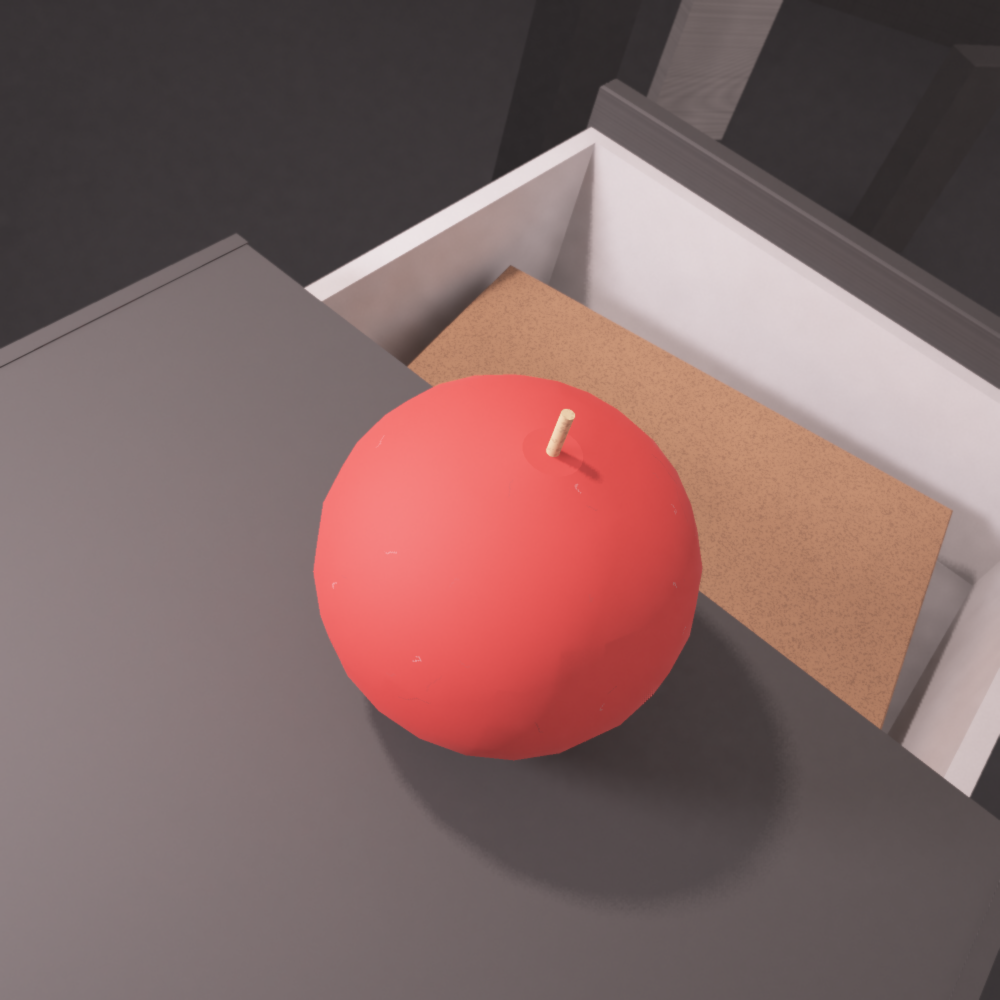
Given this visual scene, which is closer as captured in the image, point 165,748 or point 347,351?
point 165,748

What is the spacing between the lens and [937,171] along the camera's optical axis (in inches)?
91.35

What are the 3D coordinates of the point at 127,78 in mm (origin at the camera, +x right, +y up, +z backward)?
(-841, 952, -2257)

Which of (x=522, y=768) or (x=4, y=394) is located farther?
(x=4, y=394)

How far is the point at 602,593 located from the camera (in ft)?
0.570

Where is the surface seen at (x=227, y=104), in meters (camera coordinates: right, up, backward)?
(-0.622, 0.902, -2.280)

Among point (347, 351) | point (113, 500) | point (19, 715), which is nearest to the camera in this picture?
point (19, 715)

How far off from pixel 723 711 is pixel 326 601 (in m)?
0.106

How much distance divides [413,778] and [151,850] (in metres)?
0.054

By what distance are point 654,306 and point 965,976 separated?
0.314 meters

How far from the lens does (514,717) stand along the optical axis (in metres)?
0.180

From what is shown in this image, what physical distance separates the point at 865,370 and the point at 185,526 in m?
0.290

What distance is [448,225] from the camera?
0.376 m

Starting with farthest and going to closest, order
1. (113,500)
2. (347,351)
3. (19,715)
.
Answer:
(347,351) > (113,500) > (19,715)

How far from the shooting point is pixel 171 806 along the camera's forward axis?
0.657ft

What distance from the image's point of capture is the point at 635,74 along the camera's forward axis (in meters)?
2.781

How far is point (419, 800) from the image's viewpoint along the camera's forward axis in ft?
0.696

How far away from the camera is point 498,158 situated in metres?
1.684

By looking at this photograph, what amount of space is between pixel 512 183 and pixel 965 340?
187 millimetres

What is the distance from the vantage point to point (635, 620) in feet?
0.584

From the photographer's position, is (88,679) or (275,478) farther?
(275,478)

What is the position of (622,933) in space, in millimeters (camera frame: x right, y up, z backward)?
(25, -89, -205)

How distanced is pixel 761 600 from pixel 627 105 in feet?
0.718
